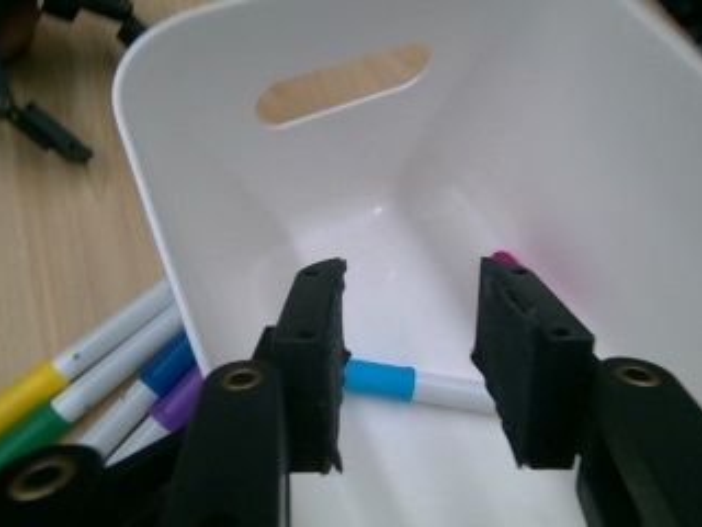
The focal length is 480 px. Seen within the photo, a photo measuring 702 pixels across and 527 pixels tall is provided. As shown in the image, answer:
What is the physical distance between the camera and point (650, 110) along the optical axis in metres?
0.176

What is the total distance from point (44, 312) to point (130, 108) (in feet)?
0.557

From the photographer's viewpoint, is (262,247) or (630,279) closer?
(630,279)

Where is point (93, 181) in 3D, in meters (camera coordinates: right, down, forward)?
(-0.156, -0.050, 0.294)

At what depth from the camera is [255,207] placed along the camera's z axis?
243mm

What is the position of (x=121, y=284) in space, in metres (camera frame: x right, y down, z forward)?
(-0.126, 0.011, 0.267)

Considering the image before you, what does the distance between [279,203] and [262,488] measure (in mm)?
211

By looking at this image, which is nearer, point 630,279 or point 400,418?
point 630,279

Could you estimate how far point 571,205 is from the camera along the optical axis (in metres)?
0.230

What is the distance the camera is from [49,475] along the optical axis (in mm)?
58

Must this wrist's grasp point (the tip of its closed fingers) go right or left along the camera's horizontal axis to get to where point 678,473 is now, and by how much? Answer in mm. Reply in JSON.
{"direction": "right", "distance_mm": 20}

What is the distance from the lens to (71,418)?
0.224 metres

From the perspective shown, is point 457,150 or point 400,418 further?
point 457,150

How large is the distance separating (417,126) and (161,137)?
0.136m

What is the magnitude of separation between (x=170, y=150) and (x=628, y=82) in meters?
0.174

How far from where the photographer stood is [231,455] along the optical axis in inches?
2.15

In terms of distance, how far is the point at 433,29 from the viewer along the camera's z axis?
0.197 meters

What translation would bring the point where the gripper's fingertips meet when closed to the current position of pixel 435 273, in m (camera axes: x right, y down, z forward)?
(0.036, -0.001, 0.168)

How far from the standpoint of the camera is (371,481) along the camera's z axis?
0.229 m

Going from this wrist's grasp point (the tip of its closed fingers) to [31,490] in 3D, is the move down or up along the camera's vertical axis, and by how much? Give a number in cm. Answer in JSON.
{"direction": "down", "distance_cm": 1.9}

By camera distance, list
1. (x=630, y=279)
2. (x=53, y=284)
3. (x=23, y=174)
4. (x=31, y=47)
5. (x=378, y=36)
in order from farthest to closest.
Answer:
(x=31, y=47) > (x=23, y=174) > (x=53, y=284) > (x=630, y=279) > (x=378, y=36)

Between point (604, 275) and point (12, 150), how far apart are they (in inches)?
13.70

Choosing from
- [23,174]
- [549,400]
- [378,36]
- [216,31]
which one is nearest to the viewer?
[549,400]

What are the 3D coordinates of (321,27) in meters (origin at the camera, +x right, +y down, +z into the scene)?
(-0.011, -0.085, 0.173)

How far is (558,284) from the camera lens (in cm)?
26.1

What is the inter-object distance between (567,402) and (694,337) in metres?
0.171

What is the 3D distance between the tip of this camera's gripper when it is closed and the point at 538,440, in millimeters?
47
